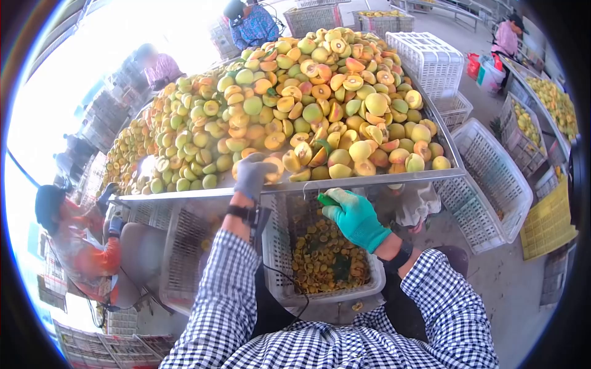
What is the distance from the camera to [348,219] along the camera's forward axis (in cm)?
30.5

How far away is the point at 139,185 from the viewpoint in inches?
29.63

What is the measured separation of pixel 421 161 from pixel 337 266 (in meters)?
0.531

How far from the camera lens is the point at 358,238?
0.294 meters

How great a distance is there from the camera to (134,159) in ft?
2.948

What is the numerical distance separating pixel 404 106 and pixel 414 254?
18.36 inches

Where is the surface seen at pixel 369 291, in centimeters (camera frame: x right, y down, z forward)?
(20.8, 30.6, 43.1)

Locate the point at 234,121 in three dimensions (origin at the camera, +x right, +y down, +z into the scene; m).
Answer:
(-0.200, -0.199, 0.586)

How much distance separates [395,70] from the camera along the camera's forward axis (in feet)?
1.903

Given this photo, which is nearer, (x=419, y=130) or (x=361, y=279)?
(x=419, y=130)

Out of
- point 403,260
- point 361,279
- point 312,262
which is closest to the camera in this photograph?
point 403,260

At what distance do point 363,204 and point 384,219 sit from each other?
54.6 centimetres

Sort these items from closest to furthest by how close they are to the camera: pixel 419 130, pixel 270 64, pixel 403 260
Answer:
pixel 403 260
pixel 419 130
pixel 270 64

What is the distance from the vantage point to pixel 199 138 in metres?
0.626

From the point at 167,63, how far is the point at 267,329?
7.573 ft

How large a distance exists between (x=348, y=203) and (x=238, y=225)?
0.684 feet

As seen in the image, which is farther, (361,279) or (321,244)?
(321,244)

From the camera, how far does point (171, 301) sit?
1.909 ft

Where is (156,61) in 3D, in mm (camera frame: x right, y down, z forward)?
(-1495, -1296, 1309)

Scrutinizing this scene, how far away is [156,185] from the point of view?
0.635 meters

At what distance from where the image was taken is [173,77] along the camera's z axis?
56.30 inches

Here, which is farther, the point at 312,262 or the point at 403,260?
the point at 312,262

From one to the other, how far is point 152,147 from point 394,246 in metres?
1.208
